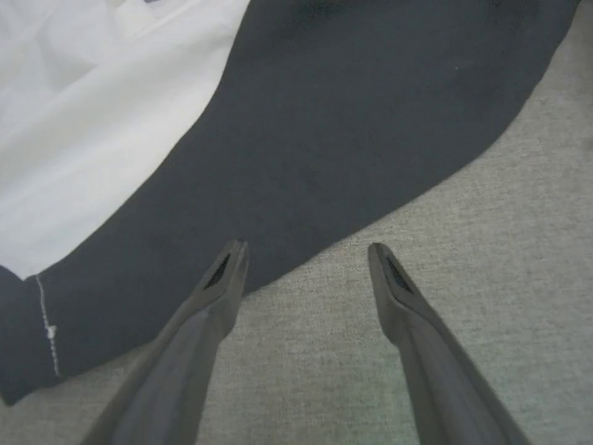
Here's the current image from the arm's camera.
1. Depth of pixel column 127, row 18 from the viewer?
0.213 meters
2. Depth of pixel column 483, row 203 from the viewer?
0.128 meters
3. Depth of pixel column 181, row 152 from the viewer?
0.151 meters
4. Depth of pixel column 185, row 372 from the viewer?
0.061 meters
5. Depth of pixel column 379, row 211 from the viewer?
0.135 meters
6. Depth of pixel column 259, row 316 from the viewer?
0.120 meters
